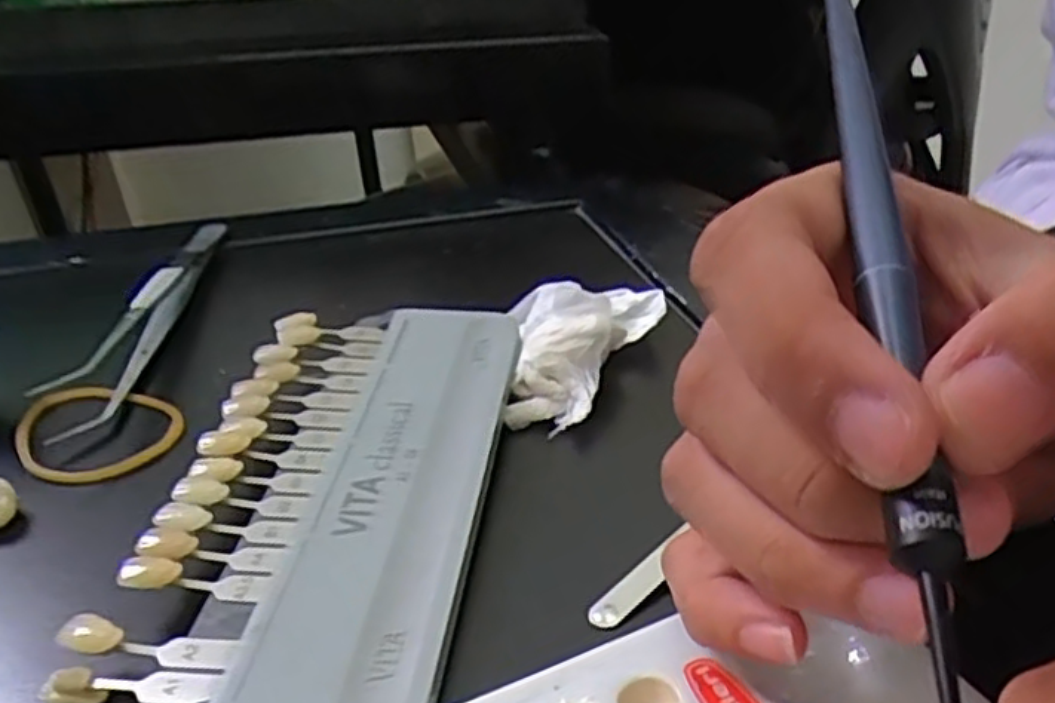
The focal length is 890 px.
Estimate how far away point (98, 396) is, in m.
0.232
